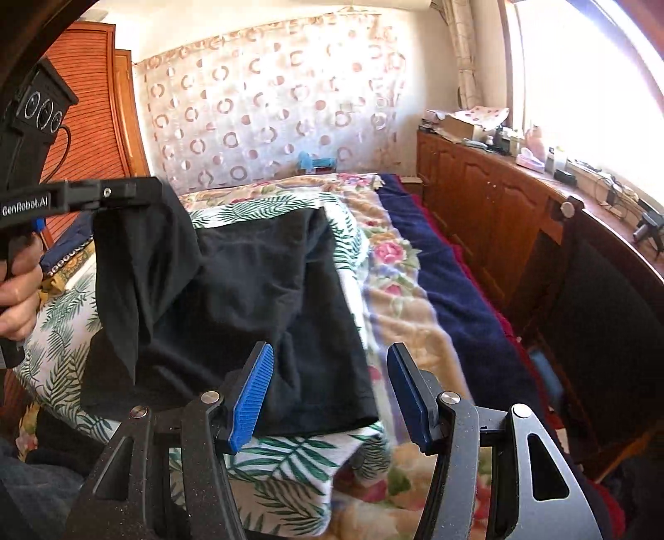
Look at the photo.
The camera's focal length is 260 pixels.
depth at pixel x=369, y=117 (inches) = 67.7
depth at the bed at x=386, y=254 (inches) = 30.5
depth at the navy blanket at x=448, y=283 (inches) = 25.4
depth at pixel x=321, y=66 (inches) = 56.1
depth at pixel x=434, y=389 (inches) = 3.1
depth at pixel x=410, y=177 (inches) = 79.7
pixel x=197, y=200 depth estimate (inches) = 48.3
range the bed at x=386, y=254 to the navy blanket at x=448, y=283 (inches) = 8.4
